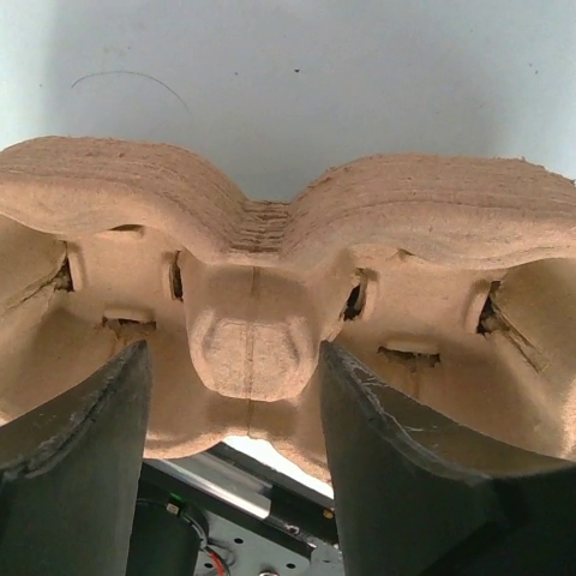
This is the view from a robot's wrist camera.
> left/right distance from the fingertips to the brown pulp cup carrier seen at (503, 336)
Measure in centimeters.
8.2 centimetres right.
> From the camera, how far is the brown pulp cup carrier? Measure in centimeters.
Approximately 15.6 centimetres.
